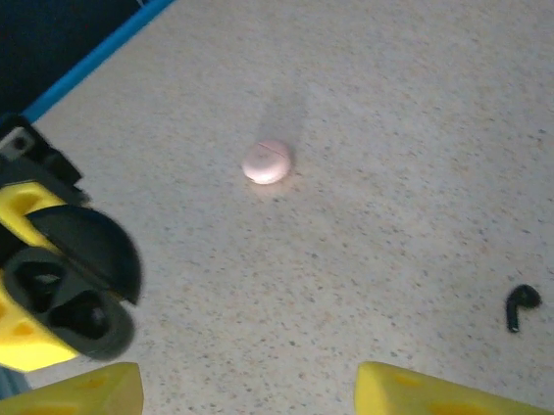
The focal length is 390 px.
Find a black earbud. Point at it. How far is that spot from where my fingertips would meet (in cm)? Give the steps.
Where the fingertips would meet: at (247, 381), depth ≈ 9.3 cm
Black earbud: at (525, 296), depth ≈ 24.4 cm
Forward = object depth − fingertip depth = 24.4 − 9.3 = 15.1 cm
Right of the fingertips ≈ 18.1 cm
Down from the fingertips ≈ 0.2 cm
Straight-line distance = √(forward² + right² + down²) = √(15.1² + 18.1² + 0.2²) = 23.6 cm
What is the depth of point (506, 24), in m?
0.375
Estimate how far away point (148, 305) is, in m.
0.350
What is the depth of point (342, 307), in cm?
28.8
